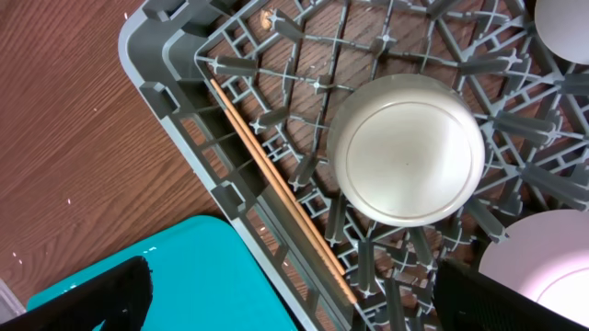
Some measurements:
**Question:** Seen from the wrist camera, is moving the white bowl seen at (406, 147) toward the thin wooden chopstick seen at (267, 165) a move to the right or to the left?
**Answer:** left

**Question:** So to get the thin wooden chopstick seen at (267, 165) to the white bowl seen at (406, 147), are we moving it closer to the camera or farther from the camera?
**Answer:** closer

